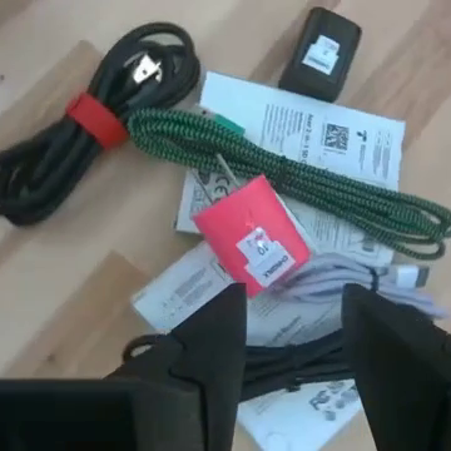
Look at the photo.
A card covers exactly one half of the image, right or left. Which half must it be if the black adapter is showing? left
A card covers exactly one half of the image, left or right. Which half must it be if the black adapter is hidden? right
